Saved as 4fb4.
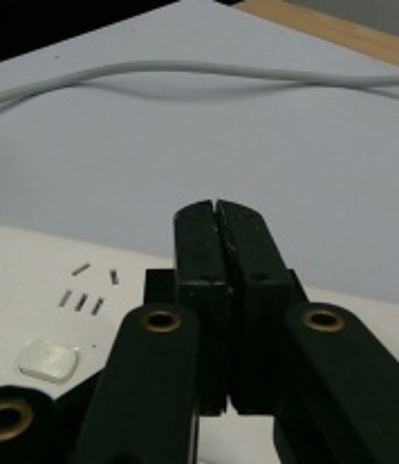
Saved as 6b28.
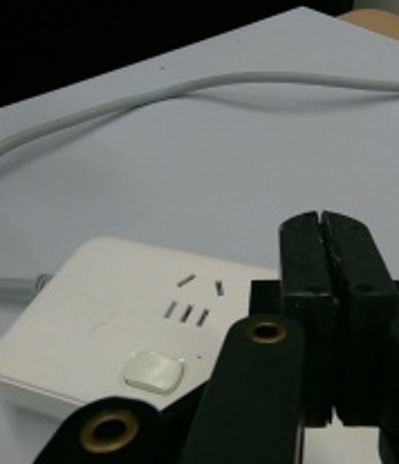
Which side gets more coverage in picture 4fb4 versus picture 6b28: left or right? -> right
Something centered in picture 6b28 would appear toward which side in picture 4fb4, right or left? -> left
